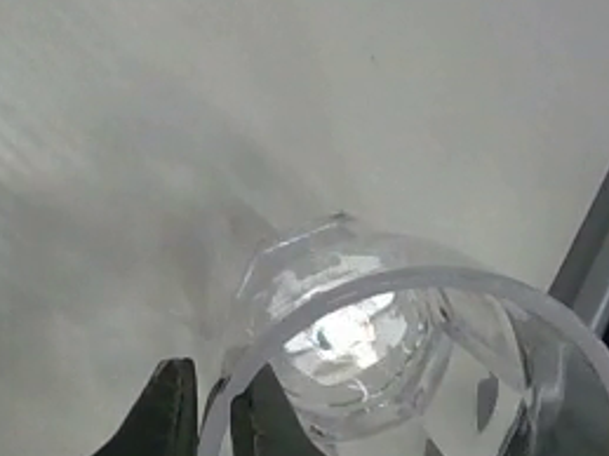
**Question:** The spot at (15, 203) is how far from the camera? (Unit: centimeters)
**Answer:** approximately 16 centimeters

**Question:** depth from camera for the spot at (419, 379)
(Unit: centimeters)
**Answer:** approximately 18 centimeters

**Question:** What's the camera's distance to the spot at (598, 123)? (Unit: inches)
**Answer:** approximately 12 inches

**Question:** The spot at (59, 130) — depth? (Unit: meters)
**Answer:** approximately 0.17 meters

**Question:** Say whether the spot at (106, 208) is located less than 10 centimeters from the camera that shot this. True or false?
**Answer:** false

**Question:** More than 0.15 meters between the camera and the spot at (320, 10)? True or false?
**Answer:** true

